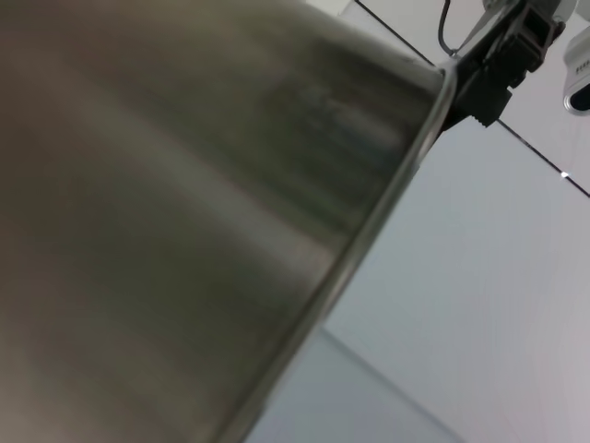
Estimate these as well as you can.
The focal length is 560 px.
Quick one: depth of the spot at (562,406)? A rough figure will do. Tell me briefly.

Estimated at 830 mm.

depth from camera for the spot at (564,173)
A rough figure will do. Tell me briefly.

Close to 735 mm.

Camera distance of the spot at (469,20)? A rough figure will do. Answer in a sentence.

It's roughly 705 mm from the lens.

